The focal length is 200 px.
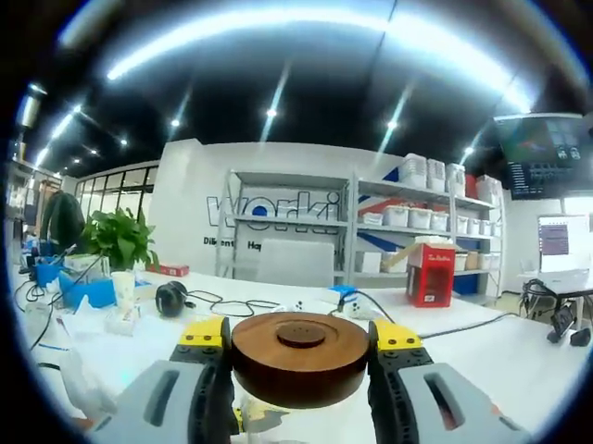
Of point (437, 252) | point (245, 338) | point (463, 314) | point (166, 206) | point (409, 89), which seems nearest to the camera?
point (245, 338)

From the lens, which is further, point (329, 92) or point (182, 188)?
point (182, 188)

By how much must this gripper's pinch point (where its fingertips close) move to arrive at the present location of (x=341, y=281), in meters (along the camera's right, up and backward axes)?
(0.408, -0.581, -2.120)

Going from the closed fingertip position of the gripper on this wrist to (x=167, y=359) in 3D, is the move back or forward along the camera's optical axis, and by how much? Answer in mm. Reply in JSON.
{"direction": "forward", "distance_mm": 95}

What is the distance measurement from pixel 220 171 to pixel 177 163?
30.86 inches

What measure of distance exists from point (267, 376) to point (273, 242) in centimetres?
111.9

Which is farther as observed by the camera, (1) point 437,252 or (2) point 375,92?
(2) point 375,92

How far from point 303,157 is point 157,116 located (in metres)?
2.486

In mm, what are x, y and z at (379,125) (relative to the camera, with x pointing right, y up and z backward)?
(1052, 1478, -2409)

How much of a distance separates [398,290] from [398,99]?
2.206 m

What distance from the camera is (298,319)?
10.1 cm

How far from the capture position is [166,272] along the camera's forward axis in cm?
83.9

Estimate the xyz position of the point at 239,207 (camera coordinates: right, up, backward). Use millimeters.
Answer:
(-944, 290, -2675)

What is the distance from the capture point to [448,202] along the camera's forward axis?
7.800ft

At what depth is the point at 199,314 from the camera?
1.526 feet

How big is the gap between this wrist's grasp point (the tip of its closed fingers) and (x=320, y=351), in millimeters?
54

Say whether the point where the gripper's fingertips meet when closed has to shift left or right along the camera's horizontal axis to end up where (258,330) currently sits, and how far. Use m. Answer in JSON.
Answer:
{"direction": "left", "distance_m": 0.035}

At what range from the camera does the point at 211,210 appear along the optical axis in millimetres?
2703

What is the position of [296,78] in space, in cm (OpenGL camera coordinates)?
(-11.3, 169.0, -173.9)

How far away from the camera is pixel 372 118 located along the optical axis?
2.316 metres

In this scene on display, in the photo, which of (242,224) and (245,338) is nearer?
(245,338)

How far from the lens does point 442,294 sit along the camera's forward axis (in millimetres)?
621

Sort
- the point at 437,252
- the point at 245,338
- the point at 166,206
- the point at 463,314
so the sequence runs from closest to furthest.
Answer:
the point at 245,338 → the point at 463,314 → the point at 437,252 → the point at 166,206

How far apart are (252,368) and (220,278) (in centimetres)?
107.1

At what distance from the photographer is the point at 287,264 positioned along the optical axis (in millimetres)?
1137

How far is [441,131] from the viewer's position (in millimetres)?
2181

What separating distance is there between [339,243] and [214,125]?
261.5 cm
